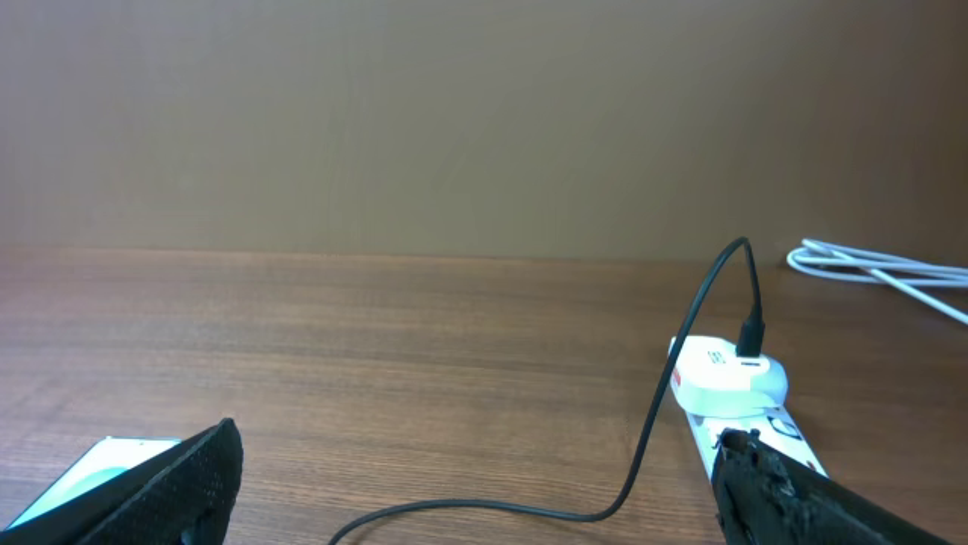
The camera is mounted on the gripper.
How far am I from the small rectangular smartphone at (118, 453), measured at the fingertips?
36.2 cm
